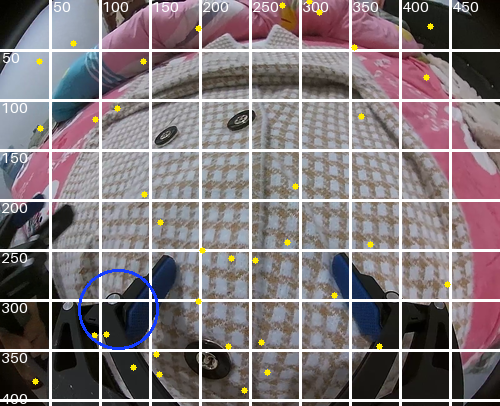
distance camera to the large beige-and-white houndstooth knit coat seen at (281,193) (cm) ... 40.9
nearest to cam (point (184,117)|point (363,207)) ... point (363,207)
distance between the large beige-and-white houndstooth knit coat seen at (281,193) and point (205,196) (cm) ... 16.6
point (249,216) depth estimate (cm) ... 37.5
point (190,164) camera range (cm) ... 46.7
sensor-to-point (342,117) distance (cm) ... 55.8
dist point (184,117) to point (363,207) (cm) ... 63.9
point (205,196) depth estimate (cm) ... 41.1
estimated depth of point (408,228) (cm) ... 33.5
